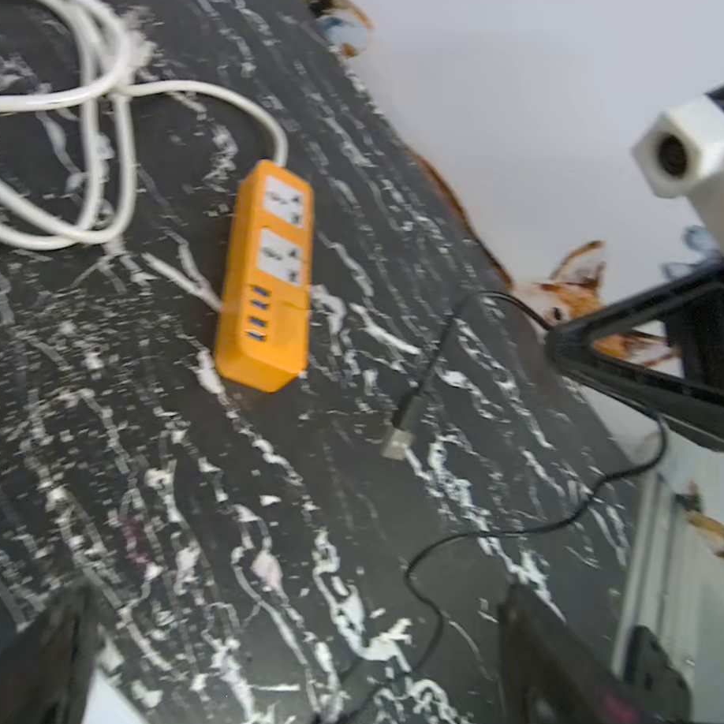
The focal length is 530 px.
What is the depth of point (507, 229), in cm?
62.1
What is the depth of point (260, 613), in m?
0.284
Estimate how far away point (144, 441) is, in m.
0.287
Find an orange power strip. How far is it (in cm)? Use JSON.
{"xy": [266, 291], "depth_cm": 34.1}
